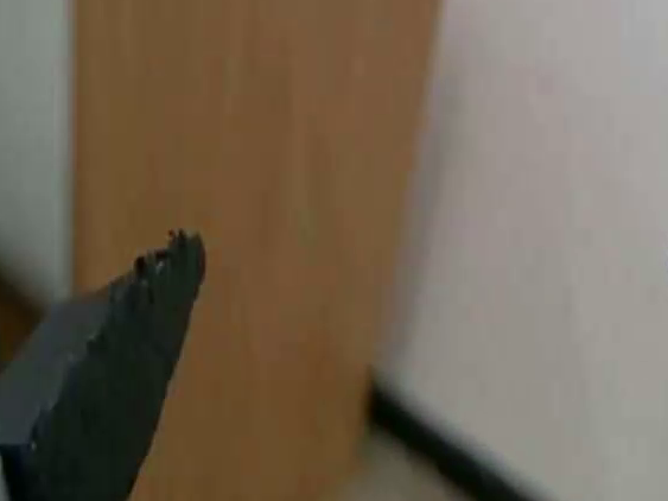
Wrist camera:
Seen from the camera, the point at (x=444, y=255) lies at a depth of 0.601 m.
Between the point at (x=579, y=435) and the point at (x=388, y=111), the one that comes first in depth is the point at (x=388, y=111).
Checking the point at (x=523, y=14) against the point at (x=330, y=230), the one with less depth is the point at (x=330, y=230).
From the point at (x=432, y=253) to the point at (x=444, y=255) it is 0.014 m.
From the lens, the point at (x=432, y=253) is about 0.608 m away.
